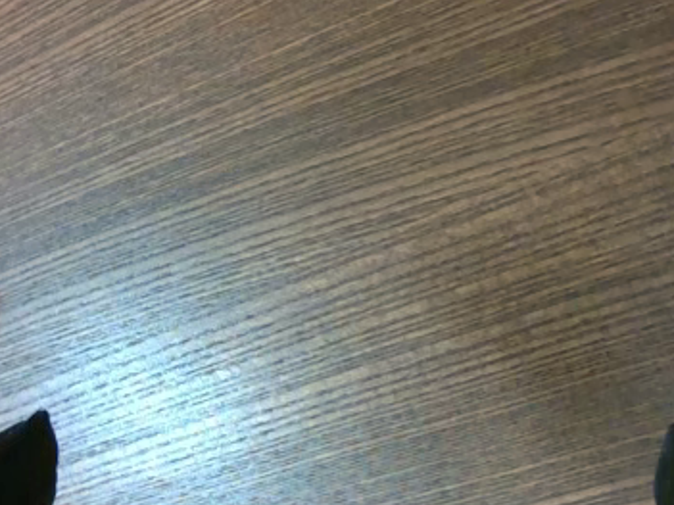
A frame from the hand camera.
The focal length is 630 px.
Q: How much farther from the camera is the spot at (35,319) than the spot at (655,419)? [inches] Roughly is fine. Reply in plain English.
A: 2 inches.
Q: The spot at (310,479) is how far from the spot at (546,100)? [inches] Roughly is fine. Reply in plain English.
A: About 5 inches.
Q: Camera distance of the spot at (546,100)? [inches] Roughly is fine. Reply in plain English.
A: Approximately 6 inches.
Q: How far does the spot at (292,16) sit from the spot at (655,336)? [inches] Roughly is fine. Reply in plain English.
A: It's about 5 inches.
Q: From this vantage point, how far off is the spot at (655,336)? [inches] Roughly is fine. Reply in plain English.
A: The camera is 6 inches from the spot at (655,336).
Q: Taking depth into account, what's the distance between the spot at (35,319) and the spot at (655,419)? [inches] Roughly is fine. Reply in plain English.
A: It's about 7 inches.
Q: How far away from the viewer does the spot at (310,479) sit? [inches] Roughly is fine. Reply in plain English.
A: Somewhere near 7 inches.
